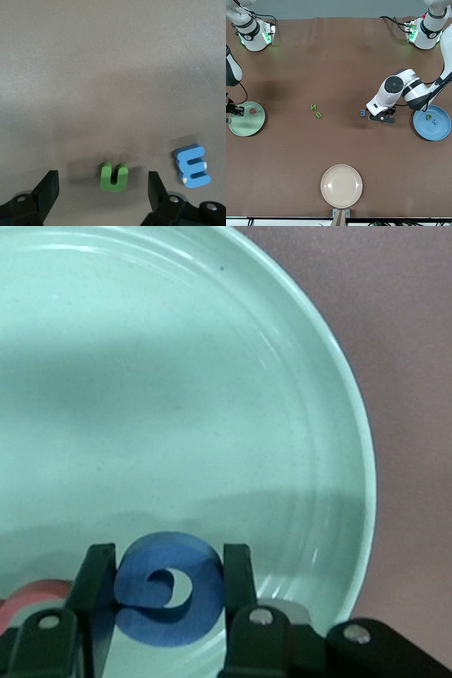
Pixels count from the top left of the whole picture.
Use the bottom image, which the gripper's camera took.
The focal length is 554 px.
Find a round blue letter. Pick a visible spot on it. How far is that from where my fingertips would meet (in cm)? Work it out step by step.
Where the fingertips would meet: at (168, 574), depth: about 16.4 cm
Round blue letter: at (160, 611), depth: about 15.3 cm
Forward = object depth - fingertip depth = 15.3 - 16.4 = -1.1 cm
Right of the fingertips: about -0.1 cm
Down from the fingertips: about 0.7 cm
Distance = sqrt(forward^2 + right^2 + down^2) = sqrt((-1.1)^2 + (-0.1)^2 + 0.7^2) = 1.3 cm
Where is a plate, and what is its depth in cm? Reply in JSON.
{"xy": [32, 388], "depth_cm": 18.2}
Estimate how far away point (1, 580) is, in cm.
19.1
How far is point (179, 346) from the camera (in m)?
0.18
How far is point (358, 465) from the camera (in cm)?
16.4
